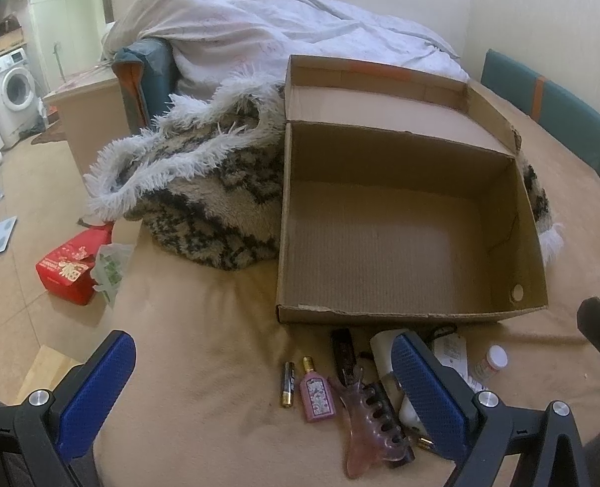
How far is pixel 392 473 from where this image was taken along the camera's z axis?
0.661ft

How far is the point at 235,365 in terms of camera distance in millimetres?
266

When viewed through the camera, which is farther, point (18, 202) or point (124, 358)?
point (18, 202)

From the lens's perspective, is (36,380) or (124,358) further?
(36,380)

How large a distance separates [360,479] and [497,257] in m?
0.302

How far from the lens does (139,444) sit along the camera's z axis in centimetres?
19.7

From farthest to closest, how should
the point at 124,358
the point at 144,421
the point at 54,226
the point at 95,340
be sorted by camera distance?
the point at 54,226, the point at 95,340, the point at 144,421, the point at 124,358

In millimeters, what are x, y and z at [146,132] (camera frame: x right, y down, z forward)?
(-223, -166, 391)

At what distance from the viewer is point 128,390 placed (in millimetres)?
230

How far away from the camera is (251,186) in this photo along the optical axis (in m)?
0.332

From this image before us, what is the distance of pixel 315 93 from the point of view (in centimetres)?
37.8

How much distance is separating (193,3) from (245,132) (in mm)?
411

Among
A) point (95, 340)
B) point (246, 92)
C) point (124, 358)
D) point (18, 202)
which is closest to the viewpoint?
point (124, 358)

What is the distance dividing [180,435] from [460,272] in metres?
0.356

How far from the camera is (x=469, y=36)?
1359mm

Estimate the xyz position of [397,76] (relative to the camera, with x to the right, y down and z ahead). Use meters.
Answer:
(0.156, -0.253, 0.404)

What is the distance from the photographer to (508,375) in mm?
268

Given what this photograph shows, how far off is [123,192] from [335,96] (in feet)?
0.989

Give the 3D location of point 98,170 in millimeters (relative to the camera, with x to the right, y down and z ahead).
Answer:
(-280, -105, 354)

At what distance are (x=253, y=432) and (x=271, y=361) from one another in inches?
2.78

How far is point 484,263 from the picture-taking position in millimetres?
356

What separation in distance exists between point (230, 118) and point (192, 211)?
13.4 centimetres

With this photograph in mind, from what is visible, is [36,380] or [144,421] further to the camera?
[36,380]
